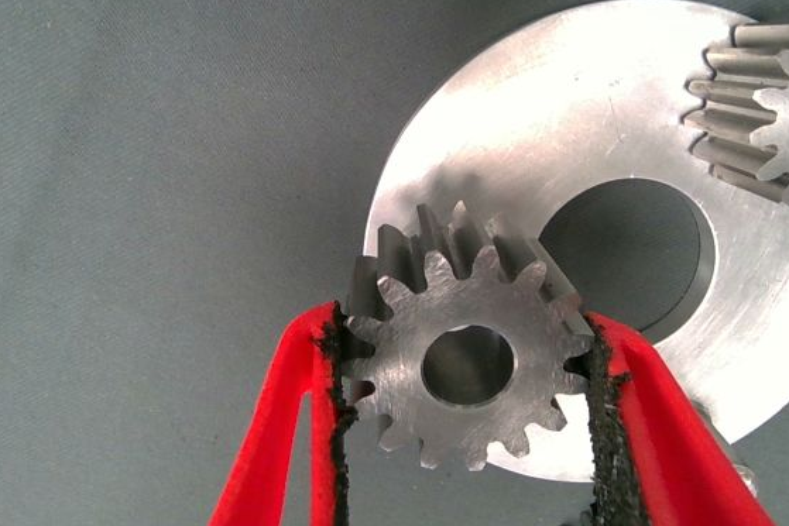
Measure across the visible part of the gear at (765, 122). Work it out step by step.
Physical span ≈ 3.8 cm
Opposite edges: (765, 24), (765, 196)
Span in pixels = 196 − 24 = 172 px
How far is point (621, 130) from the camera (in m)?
0.14
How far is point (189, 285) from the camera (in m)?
0.15
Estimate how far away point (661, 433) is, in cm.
7.4
